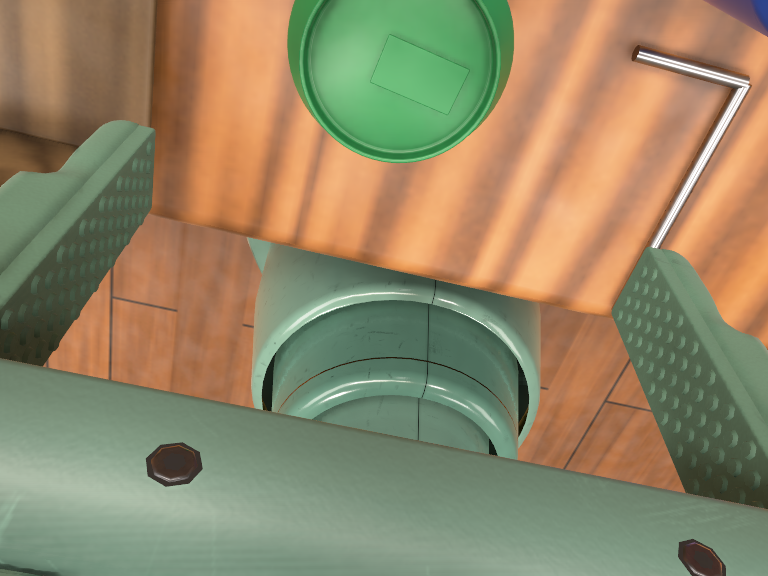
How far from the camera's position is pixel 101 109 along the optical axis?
0.990 ft

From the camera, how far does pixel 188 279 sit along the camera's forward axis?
127.9 centimetres

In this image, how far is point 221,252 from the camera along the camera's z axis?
1.242 meters

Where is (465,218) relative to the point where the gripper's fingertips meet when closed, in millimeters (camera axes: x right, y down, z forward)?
(38, -22, 190)

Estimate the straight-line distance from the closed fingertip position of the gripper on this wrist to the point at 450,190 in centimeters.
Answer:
18.7

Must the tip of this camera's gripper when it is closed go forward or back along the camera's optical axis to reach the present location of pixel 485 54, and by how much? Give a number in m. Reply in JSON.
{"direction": "forward", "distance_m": 0.028}

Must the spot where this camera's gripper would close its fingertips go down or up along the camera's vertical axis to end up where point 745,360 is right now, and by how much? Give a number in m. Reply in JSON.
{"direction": "down", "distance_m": 0.027}

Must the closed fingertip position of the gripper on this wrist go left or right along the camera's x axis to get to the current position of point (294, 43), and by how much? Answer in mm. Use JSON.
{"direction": "left", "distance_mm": 29}

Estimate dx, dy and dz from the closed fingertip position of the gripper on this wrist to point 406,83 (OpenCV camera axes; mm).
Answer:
(2, -42, 32)

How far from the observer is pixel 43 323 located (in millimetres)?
101

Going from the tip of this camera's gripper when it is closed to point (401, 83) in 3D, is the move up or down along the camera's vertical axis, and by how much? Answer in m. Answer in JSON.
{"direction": "up", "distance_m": 0.042}

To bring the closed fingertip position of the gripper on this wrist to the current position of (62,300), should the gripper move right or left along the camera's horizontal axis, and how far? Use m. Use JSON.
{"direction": "left", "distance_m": 0.055}

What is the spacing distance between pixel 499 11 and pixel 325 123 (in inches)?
2.21

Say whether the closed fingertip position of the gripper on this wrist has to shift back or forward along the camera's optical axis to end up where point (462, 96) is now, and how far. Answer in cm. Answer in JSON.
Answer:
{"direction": "forward", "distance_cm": 3.5}

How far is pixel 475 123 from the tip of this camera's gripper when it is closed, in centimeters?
5.3

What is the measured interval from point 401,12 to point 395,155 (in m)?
0.040

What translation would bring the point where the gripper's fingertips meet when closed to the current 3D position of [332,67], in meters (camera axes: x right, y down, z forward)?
(-0.018, -0.047, 0.031)

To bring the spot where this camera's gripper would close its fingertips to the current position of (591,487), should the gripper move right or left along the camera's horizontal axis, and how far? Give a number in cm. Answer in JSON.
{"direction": "right", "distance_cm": 1.8}

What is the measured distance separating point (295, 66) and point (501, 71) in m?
0.058

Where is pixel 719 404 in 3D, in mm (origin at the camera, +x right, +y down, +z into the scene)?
(58, 20, 115)
